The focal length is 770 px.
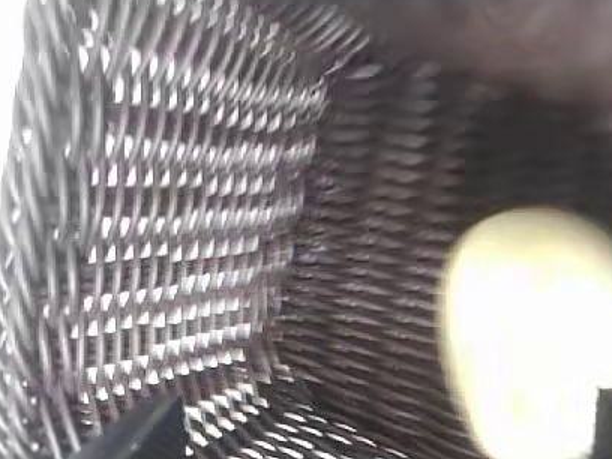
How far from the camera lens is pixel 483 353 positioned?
0.683 ft

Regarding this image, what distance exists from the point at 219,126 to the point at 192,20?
33 millimetres

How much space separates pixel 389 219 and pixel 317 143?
0.035 metres

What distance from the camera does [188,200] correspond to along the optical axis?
23.5 centimetres

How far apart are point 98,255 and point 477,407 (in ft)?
0.373

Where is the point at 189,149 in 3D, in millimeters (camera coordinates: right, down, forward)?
(-34, -23, 230)

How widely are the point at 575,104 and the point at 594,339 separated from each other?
62 mm

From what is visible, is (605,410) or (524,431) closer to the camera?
(605,410)

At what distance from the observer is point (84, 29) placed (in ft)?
0.643

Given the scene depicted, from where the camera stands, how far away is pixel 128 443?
0.334ft

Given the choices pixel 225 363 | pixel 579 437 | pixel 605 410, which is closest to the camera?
pixel 605 410

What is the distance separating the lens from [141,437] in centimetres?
10.4

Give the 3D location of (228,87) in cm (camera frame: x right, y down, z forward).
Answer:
(-2.2, -4.1, 22.9)

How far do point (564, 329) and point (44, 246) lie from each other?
0.138 meters

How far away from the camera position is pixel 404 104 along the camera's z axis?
225 millimetres

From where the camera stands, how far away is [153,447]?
0.346 ft

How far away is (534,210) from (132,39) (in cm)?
11.4

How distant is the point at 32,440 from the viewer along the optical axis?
8.56 inches

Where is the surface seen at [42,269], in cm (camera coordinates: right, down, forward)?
(-6.9, 1.1, 21.0)

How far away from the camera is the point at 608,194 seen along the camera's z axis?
0.633 feet

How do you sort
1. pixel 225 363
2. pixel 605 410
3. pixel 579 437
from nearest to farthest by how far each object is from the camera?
pixel 605 410
pixel 579 437
pixel 225 363

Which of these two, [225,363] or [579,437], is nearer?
[579,437]
